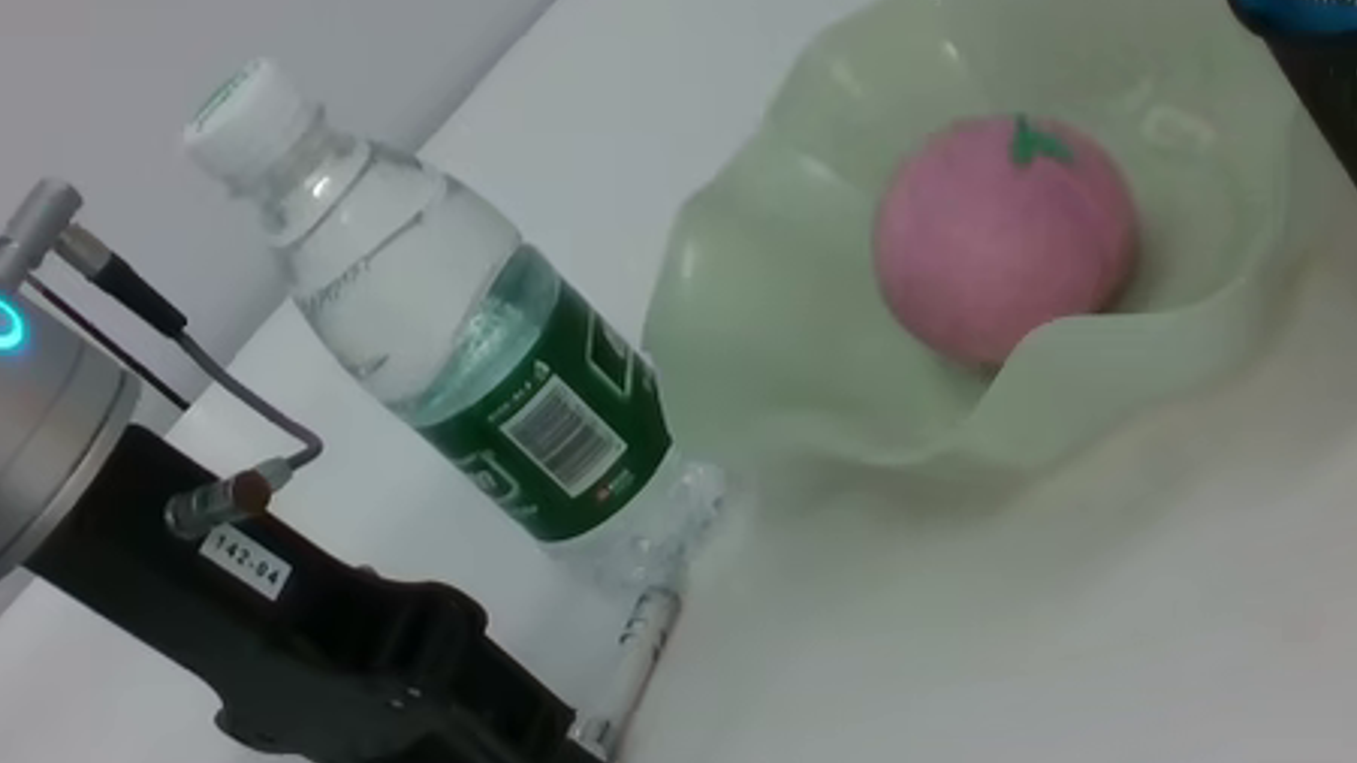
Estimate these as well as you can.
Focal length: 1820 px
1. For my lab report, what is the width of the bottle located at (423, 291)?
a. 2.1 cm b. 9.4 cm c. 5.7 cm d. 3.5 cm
c
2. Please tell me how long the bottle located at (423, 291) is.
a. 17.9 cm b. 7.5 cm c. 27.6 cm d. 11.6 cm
a
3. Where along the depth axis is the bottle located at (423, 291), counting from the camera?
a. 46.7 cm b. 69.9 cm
a
